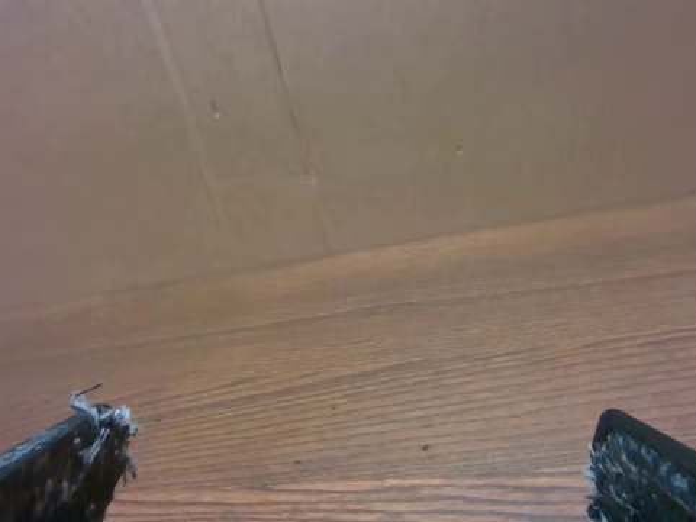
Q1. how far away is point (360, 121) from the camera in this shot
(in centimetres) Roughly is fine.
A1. 59 cm or so.

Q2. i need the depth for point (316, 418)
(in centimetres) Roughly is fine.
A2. Looks like 38 cm.

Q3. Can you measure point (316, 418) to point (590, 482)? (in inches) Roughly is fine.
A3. They're about 8 in apart.

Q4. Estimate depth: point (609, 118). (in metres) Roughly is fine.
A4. It's 0.54 m away.

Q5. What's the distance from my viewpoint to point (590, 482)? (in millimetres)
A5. Around 268 mm.

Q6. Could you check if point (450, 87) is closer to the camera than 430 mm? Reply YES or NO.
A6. NO

